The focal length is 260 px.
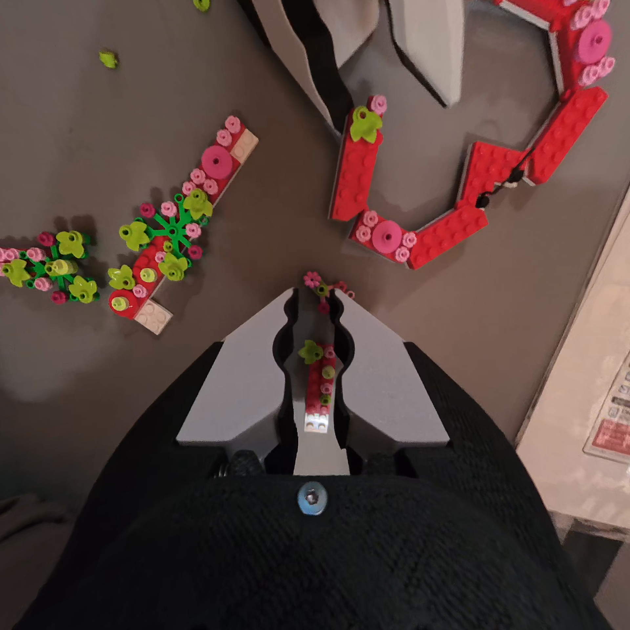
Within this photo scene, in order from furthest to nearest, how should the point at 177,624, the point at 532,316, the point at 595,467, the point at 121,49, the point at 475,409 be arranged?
the point at 595,467
the point at 532,316
the point at 121,49
the point at 475,409
the point at 177,624

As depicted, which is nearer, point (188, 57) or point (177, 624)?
point (177, 624)

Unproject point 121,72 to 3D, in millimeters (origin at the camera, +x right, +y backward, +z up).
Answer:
(-102, -139, 128)

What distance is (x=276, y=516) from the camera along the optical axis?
4.8 centimetres

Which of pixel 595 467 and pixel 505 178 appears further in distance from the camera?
pixel 595 467

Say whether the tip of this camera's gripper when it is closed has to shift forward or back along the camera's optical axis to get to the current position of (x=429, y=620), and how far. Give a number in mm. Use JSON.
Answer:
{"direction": "back", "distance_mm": 116}

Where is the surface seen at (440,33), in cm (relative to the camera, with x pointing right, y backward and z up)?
(3.9, -8.2, 8.7)

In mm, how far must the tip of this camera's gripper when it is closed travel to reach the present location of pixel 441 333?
88

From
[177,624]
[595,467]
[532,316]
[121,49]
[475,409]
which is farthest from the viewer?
[595,467]

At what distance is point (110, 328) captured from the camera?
168 millimetres

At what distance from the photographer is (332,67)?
0.401ft

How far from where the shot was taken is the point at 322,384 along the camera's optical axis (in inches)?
6.66

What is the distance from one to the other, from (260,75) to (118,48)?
0.242 ft

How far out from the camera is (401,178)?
15.2 cm

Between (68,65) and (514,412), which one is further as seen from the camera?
(514,412)

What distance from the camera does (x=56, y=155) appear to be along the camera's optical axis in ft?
0.482

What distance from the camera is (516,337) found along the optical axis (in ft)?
0.566

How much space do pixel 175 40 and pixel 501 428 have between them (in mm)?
306

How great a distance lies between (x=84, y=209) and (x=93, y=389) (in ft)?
0.374

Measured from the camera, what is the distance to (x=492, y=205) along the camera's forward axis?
0.156 m

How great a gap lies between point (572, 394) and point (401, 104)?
0.704 feet

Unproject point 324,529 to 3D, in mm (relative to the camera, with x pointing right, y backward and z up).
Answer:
(2, -46, -37)

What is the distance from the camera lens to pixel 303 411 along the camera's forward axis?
18.2 cm

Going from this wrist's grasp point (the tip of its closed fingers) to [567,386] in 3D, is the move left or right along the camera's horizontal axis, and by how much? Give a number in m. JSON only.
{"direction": "right", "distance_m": 0.171}

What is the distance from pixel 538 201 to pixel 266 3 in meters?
0.172

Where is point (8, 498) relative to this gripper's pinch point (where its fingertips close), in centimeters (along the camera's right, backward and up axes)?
(-21.2, -3.0, -14.1)

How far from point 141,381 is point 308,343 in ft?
0.379
